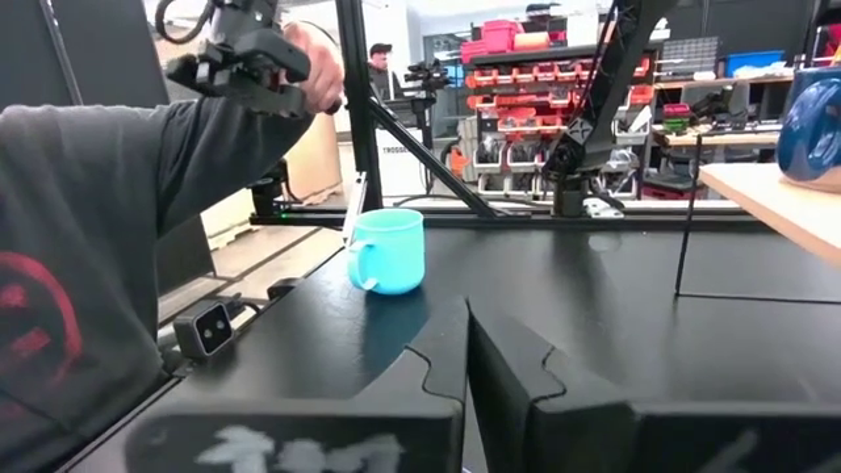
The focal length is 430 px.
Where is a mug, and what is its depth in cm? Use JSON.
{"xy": [386, 254], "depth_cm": 50.6}
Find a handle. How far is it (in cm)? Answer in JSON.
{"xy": [358, 247], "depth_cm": 49.9}
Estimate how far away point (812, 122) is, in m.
0.286
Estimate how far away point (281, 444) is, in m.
0.033
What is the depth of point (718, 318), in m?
0.427
